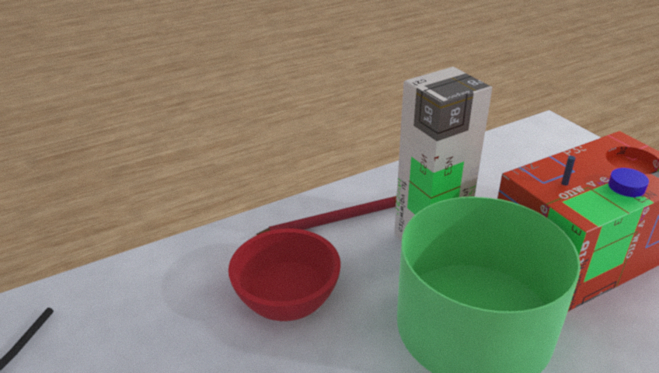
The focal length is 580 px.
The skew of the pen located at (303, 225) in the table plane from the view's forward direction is 70 degrees.
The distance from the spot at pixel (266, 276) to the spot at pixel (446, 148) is 169 millimeters.
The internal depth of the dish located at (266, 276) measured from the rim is 24 millimeters.
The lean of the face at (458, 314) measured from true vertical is 0 degrees.
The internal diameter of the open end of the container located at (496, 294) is 109 millimeters.
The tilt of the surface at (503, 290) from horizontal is 0 degrees.
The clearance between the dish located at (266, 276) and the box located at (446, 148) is 67 millimeters.
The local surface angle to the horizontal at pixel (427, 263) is 89 degrees.
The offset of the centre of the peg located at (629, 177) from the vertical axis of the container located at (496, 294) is 124 millimeters.
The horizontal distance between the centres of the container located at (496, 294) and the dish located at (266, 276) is 141 millimeters.
